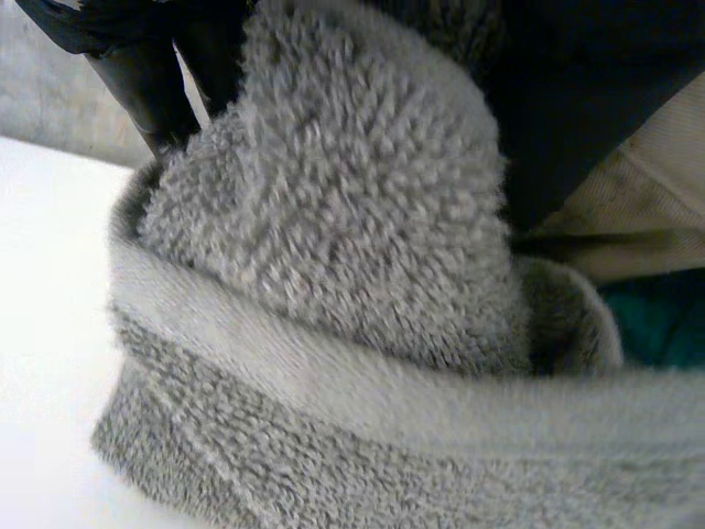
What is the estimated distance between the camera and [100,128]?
0.437 m

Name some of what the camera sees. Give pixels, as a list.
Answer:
- dark cloth [595,87]

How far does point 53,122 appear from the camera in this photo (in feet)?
1.390

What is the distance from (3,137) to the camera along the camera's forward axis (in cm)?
41.9

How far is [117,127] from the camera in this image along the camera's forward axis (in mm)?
440

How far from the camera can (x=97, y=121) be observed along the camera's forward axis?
1.420ft

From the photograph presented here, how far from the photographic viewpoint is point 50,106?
41.6cm
